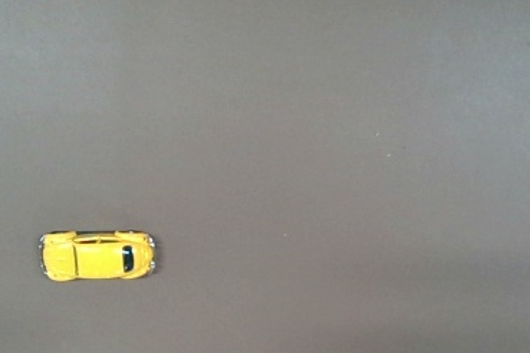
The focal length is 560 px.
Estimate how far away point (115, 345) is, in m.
0.573
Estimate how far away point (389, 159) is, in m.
0.535
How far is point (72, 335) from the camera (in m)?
0.570
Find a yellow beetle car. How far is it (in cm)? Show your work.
Position in the image: (73, 256)
Edge pixels: (40, 256), (155, 256)
Span in the image = 155 - 40 = 115 px
Real span ≈ 10.9 cm
Depth = focal length * real span / span in the image = 560 * 10.9 / 115 = 53.1 cm
